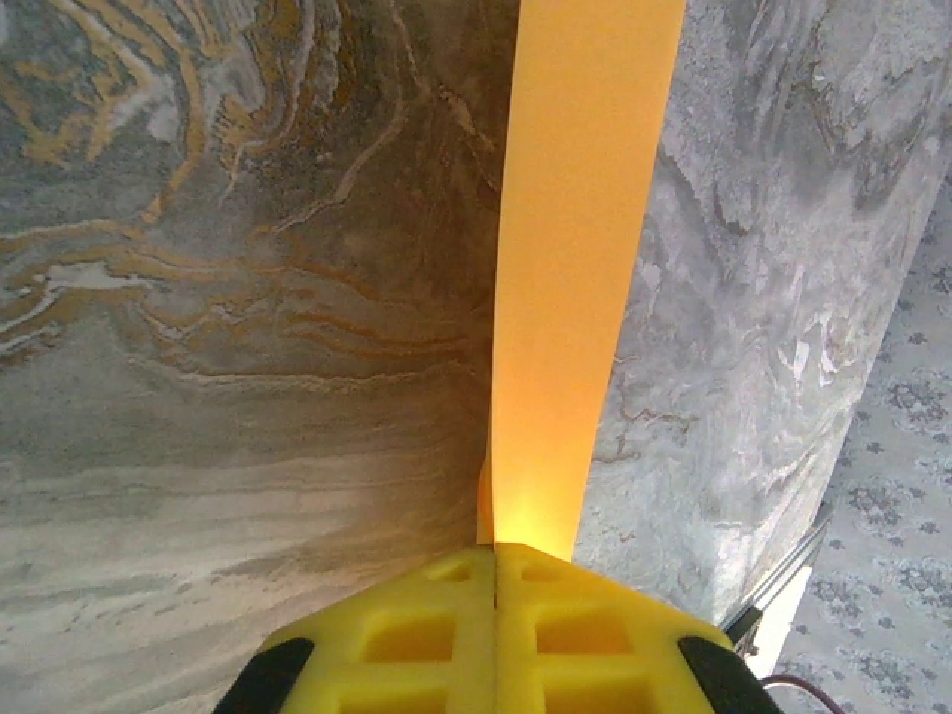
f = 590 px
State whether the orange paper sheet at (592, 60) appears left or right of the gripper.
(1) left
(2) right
2
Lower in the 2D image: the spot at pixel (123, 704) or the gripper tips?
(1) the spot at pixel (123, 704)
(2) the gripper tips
1
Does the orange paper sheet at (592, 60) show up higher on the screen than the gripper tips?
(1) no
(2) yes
2
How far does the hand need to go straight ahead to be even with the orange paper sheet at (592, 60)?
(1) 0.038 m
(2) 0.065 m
2
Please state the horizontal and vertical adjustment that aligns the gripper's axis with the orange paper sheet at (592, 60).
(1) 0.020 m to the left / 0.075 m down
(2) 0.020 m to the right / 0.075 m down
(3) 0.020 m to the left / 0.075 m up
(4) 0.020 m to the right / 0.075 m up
4
